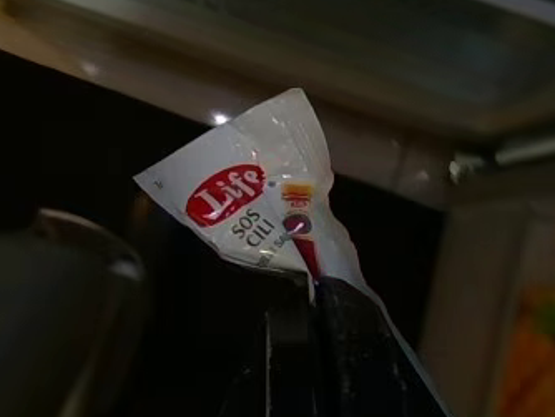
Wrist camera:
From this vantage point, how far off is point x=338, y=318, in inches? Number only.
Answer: 3.6
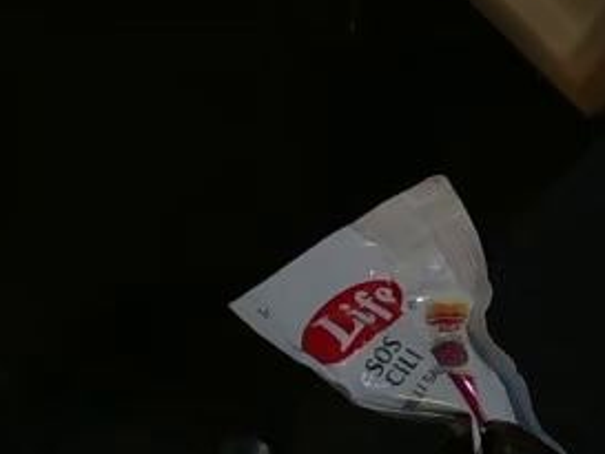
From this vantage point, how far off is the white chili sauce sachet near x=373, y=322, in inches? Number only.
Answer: 5.2
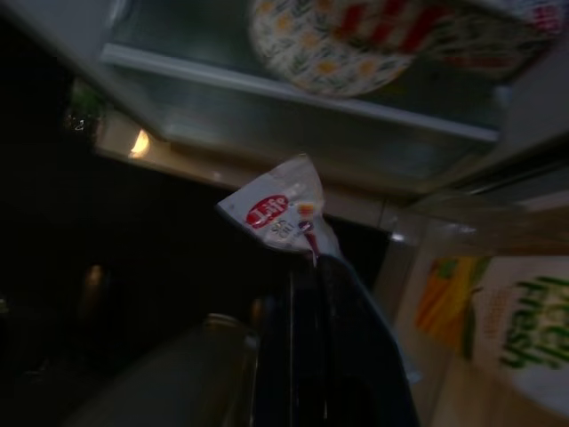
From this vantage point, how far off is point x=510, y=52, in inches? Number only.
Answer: 10.9
